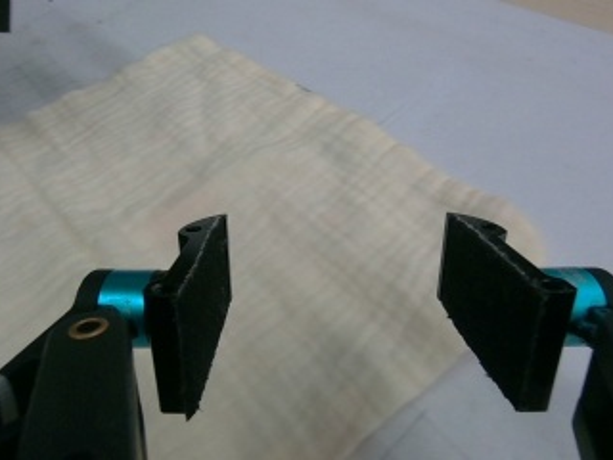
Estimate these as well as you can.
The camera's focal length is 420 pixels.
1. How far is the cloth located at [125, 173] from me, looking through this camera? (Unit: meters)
0.230 m
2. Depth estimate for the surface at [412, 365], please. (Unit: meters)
0.154 m
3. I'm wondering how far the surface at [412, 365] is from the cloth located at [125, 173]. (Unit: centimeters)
18.0 cm
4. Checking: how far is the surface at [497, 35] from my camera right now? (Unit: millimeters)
276 mm
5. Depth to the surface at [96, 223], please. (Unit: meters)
0.210 m
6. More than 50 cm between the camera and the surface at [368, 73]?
no
